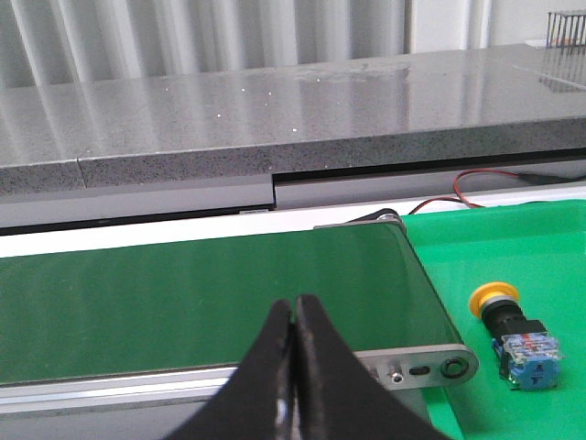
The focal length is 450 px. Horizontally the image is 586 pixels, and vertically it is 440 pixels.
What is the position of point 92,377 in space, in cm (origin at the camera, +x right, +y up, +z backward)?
(-10.7, -8.8, -23.8)

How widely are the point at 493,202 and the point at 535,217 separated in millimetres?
77

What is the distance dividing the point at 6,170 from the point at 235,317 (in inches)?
14.62

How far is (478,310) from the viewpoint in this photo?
32.2 cm

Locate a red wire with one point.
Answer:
(460, 180)

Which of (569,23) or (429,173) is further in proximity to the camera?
(569,23)

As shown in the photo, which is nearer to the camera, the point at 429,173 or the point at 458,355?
the point at 458,355

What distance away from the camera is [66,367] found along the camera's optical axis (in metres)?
0.243

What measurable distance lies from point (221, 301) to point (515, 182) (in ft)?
1.310

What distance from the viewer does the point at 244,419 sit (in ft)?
0.213

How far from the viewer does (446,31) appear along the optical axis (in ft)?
2.996

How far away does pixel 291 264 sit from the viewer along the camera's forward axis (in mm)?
313

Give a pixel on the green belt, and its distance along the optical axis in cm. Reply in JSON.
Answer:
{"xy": [202, 303], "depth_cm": 28.2}

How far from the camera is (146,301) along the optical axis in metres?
0.289

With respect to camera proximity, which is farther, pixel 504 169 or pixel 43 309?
pixel 504 169

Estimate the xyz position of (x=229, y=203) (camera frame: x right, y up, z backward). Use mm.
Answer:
(-80, 9, -528)

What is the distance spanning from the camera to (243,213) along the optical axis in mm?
532

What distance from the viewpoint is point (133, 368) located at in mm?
239

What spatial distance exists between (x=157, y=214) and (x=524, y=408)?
0.416 m

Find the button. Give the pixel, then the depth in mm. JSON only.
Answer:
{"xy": [513, 335], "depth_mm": 276}
